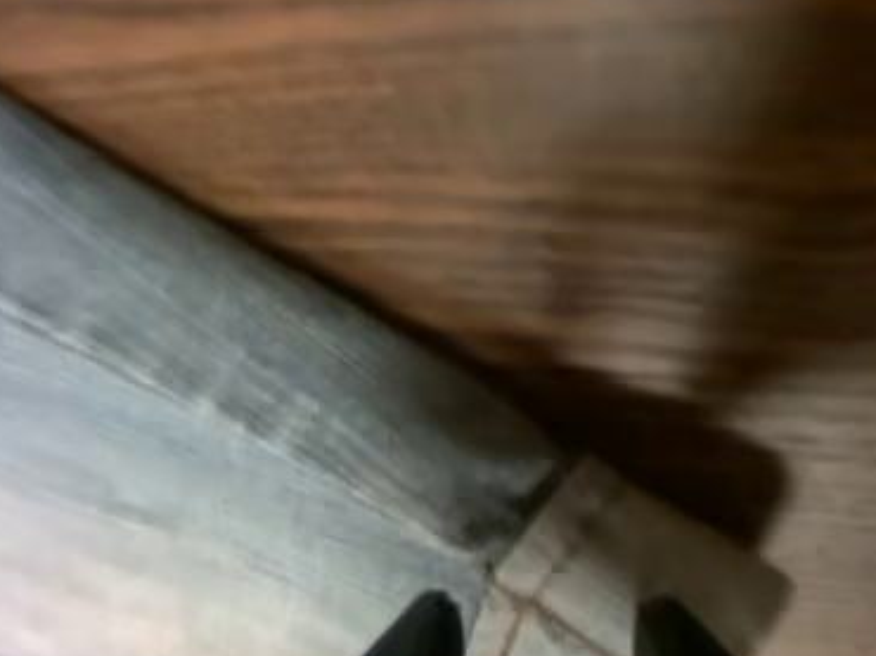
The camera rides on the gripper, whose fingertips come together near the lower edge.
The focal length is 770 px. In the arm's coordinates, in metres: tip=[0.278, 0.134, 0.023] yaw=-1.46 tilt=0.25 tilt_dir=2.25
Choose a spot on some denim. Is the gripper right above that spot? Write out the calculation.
Denim: at (81, 403)
Going straight down, the gripper lands at: (570, 533)
Error right in the picture ≈ -0.092 m
Error up in the picture ≈ -0.001 m
Picture right, in the arm's axes = (cos(yaw), sin(yaw)) = (cos(-1.46), sin(-1.46)) = (0.111, -0.994)
Picture up, in the arm's axes = (-sin(yaw), cos(yaw)) = (0.994, 0.111)
Move = error right × picture right + error up × picture up = -0.092 × (0.111, -0.994) + (-0.001) × (0.994, 0.111) = (-0.011, 0.091) m
Goal = tip + move = (0.278, 0.134) + (-0.011, 0.091) = (0.267, 0.225) m
Length of the move = √((-0.011)² + 0.091²) = 0.092 m
Lined up (within 0.02 m)? 0.092 ≥ 0.02, so no
